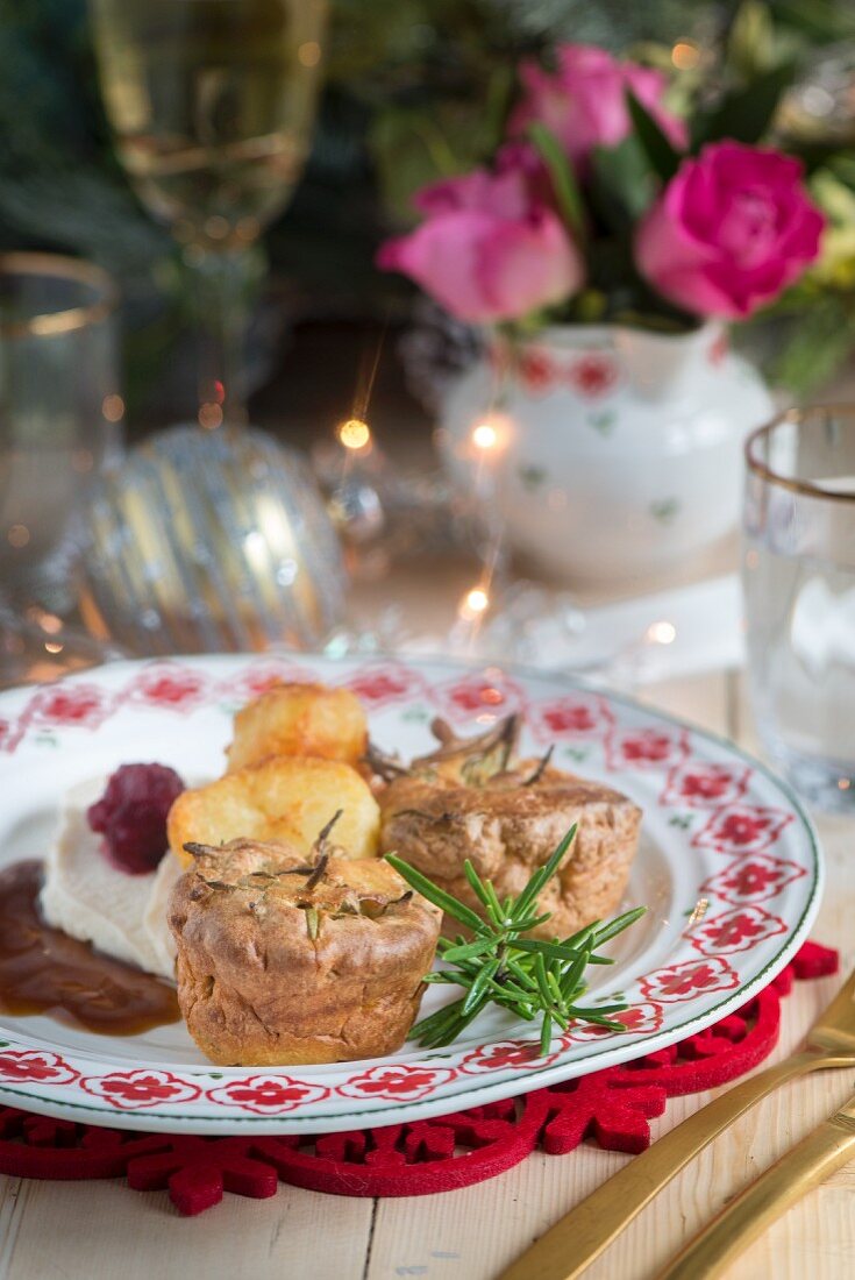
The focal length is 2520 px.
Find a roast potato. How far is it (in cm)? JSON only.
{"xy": [279, 808], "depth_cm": 67.2}
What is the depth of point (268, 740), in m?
0.71
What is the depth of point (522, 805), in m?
0.66
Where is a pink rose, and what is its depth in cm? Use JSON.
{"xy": [487, 247], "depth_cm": 90.1}
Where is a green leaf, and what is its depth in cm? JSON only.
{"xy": [561, 178], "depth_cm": 89.6}
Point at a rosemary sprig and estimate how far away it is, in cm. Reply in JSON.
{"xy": [514, 957], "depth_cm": 64.0}
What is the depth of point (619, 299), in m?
0.92
